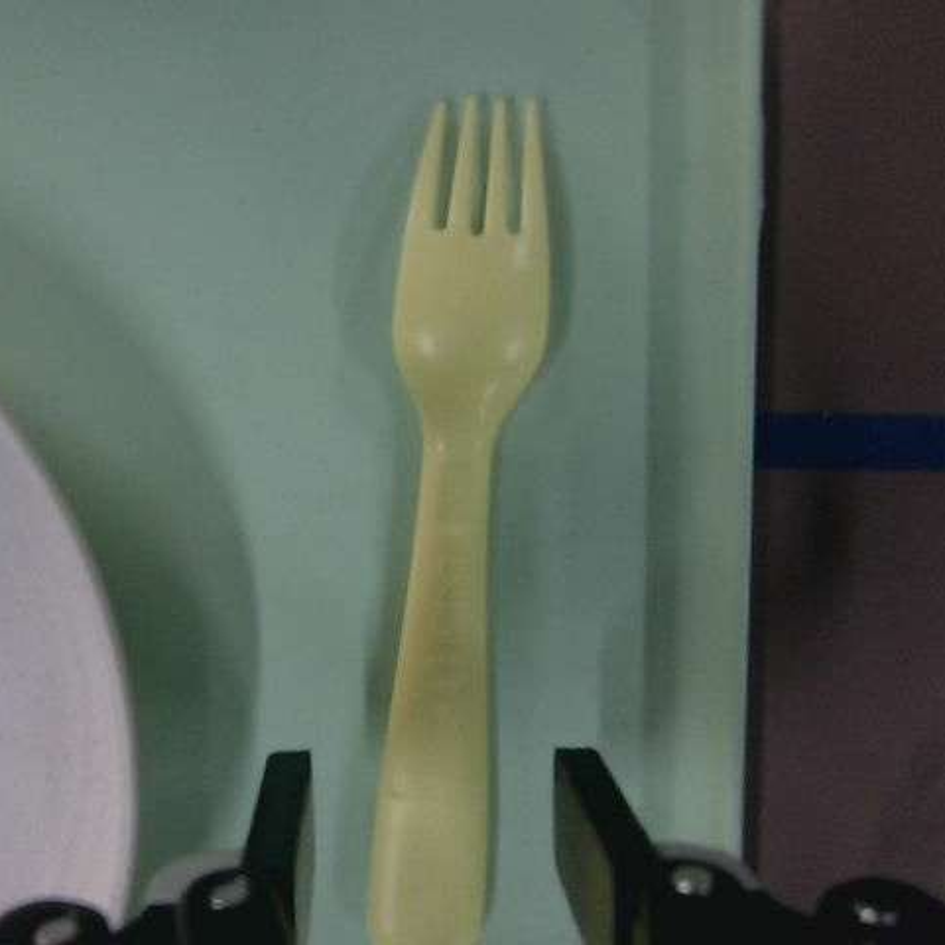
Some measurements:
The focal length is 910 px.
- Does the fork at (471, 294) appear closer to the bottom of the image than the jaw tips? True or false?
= False
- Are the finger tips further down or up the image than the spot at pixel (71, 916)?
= Up
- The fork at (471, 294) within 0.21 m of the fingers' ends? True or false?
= True
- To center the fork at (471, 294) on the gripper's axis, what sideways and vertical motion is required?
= 0.007 m right / 0.089 m up
